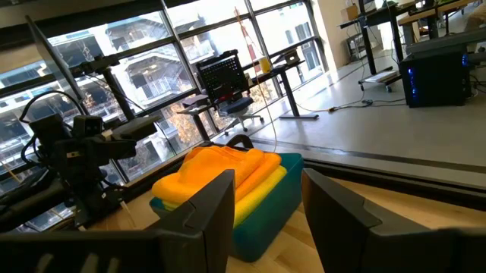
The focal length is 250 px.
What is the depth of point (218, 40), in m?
3.865
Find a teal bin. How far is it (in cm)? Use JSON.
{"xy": [257, 230], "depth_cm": 31.9}
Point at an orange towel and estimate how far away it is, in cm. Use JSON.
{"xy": [254, 164], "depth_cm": 39.1}
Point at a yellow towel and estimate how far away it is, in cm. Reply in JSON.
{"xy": [245, 205], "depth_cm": 33.2}
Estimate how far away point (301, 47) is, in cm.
470.7
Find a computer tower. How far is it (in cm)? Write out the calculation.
Position in the image: (434, 72)
Edge pixels: (433, 52), (436, 106)
Apparent span = √((436 − 433)² + (106 − 52)²) = 54 px
Actual span ≈ 51.1 cm
Depth = focal length × actual span / apparent span = 250 × 51.1 / 54 = 236.6 cm
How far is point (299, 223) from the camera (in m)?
0.360
